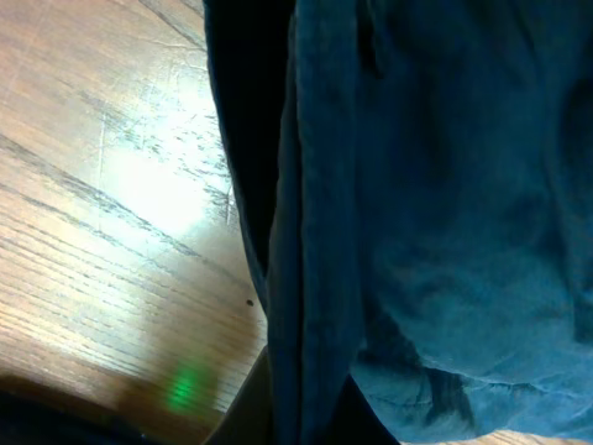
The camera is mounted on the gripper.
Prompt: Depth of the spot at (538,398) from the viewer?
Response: 209 millimetres.

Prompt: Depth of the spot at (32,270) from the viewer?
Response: 178 millimetres.

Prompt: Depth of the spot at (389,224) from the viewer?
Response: 157 millimetres.

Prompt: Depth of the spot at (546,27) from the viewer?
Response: 130 millimetres.

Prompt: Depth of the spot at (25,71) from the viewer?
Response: 140 millimetres.

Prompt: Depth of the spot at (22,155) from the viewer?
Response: 154 millimetres.

